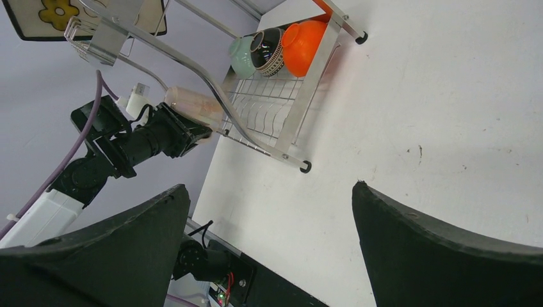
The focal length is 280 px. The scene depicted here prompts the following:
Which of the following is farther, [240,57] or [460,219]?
[240,57]

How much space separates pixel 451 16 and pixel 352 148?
229mm

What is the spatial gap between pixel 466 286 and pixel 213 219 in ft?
2.251

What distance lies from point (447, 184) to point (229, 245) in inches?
17.80

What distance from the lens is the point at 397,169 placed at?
372mm

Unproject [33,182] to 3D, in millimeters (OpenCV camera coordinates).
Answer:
(-547, 61, 627)

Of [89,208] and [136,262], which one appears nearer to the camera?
[136,262]

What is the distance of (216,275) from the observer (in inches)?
21.54

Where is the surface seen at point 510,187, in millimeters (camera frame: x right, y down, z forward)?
(238, 32, 274)

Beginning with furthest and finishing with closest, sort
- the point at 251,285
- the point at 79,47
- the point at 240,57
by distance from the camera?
the point at 240,57
the point at 251,285
the point at 79,47

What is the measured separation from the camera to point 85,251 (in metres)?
0.067

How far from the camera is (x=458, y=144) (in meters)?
0.323

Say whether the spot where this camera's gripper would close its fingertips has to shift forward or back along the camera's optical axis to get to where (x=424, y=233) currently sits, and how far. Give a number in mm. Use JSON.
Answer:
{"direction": "back", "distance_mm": 69}

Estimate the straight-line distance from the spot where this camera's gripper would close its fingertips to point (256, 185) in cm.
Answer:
46.6

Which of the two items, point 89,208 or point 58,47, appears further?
point 89,208

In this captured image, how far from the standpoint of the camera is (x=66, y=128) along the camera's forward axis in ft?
2.157

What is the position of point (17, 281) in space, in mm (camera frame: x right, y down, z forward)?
(-47, 23, 50)

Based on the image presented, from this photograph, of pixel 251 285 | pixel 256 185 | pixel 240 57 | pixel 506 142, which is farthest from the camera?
pixel 240 57

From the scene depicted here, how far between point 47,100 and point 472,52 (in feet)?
2.708

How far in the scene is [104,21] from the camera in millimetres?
312

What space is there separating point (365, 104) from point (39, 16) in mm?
484

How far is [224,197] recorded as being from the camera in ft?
2.306

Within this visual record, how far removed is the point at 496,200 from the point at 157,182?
0.763 m

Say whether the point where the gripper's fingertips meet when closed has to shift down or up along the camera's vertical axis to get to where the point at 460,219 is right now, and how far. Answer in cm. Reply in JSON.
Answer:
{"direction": "down", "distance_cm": 5.1}

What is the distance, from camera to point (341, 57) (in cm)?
53.6

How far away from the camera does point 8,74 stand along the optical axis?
0.593 metres

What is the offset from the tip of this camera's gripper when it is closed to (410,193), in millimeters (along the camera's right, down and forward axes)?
(177, 30, 198)
